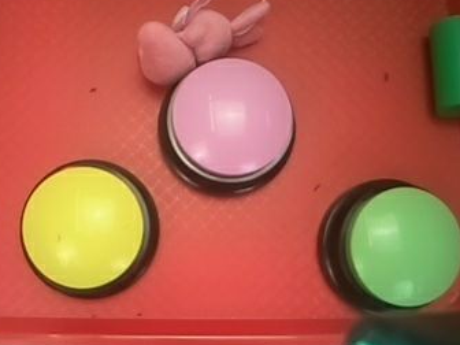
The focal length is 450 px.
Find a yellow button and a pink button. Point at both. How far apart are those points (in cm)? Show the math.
Yellow button: at (89, 230), depth: about 25.1 cm
Pink button: at (230, 121), depth: about 26.0 cm
Gap across the image: about 10.1 cm
Depth gap = 26.0 - 25.1 = 0.9 cm
Distance = sqrt(gap across the image^2 + depth gap^2) = sqrt(10.1^2 + 0.9^2) = 10.1 cm
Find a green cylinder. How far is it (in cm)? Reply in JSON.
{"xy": [455, 66], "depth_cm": 27.9}
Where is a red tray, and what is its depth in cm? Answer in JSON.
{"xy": [7, 2], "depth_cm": 29.9}
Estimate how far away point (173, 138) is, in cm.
26.6
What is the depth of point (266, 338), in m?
0.273
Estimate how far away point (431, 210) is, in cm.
25.9
